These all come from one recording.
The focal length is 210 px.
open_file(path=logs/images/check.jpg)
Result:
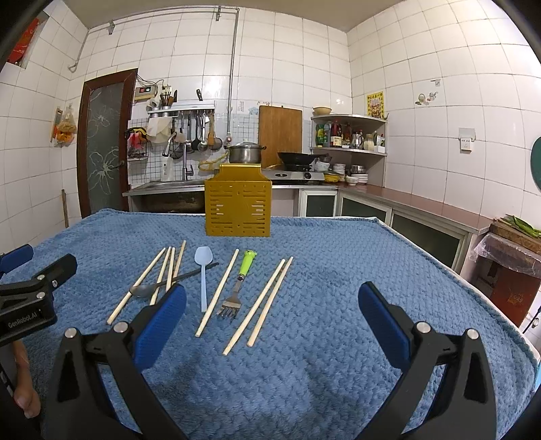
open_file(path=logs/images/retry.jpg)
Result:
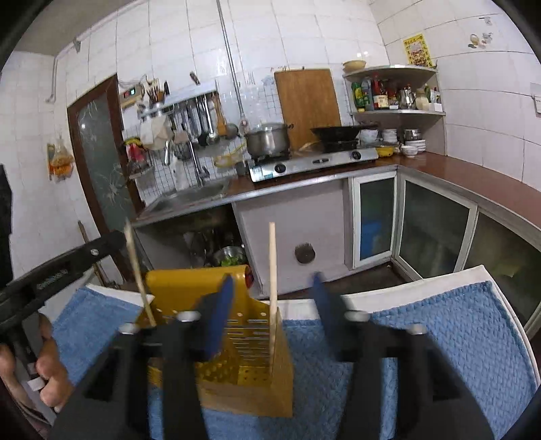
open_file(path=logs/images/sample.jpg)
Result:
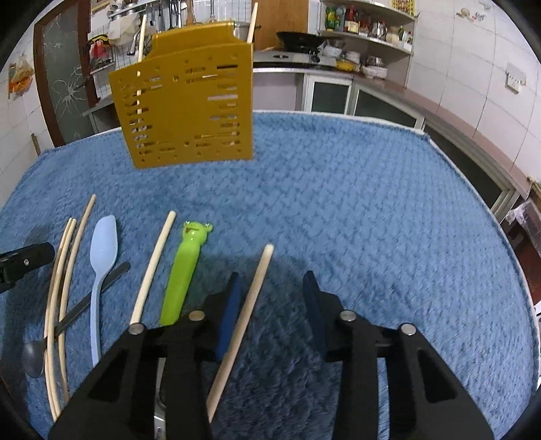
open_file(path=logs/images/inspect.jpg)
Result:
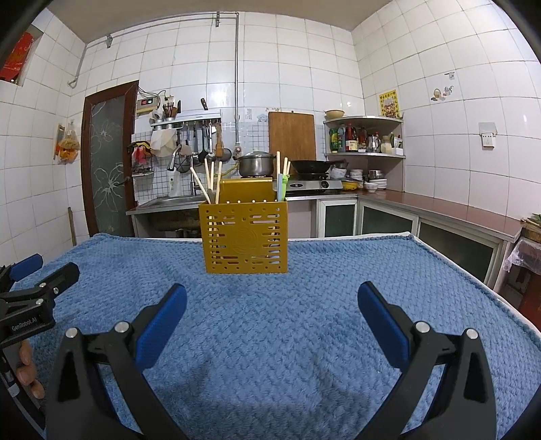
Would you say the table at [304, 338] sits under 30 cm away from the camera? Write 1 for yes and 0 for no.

1

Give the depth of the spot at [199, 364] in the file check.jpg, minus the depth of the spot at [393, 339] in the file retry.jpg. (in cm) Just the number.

9.4

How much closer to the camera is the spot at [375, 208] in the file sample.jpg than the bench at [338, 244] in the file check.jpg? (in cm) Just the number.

27.8

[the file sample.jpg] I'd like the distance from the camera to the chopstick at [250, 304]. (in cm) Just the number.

11.8

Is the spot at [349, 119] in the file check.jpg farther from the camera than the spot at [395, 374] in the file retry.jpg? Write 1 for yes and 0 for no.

1

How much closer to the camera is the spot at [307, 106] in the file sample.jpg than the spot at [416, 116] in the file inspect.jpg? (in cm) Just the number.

17.2

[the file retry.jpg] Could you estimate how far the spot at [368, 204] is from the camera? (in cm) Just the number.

106.4

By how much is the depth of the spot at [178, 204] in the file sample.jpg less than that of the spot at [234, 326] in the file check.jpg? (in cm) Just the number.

4.1

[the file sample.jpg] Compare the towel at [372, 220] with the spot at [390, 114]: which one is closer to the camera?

towel at [372, 220]

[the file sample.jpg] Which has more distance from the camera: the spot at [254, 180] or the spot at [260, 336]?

spot at [254, 180]

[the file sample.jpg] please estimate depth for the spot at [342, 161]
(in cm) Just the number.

23.5

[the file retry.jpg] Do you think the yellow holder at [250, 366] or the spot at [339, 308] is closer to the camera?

spot at [339, 308]

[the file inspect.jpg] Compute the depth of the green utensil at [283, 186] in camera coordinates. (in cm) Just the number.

38.3

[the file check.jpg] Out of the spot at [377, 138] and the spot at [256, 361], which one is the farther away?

spot at [377, 138]

